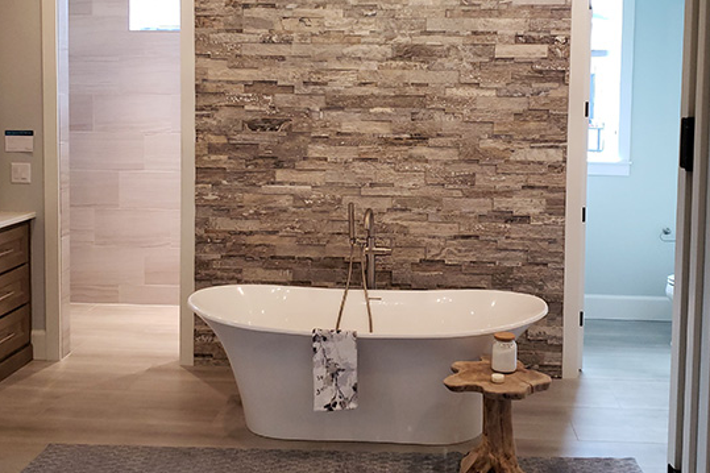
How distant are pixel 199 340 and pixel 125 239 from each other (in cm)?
181

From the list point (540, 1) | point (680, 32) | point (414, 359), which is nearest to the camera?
point (414, 359)

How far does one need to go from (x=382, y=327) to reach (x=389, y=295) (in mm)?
156

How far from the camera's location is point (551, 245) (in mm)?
4988

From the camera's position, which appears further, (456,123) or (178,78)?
(178,78)

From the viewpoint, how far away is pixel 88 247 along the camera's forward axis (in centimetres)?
674

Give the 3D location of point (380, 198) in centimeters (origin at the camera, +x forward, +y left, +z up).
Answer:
(502, -13, 20)

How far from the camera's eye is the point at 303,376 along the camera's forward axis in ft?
12.9

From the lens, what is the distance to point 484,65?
490 cm

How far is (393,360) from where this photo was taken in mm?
3862

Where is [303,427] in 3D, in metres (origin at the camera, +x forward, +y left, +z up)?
(4.02, 0.22, -0.80)

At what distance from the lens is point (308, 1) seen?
16.2 feet

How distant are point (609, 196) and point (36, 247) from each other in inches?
145

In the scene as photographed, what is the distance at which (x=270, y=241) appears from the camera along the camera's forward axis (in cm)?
511

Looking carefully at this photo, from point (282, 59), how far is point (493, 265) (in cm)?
154

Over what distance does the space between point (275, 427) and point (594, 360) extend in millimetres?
2152

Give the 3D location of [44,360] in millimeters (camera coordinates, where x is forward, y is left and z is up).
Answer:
(5205, 1692, -674)

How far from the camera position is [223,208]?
5101 mm

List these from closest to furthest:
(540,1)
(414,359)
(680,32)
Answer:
(414,359)
(540,1)
(680,32)

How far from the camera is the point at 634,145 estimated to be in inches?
251

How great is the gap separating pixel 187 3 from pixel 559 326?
2580 mm

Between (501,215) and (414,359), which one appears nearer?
(414,359)

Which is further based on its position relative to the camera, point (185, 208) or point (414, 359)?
point (185, 208)
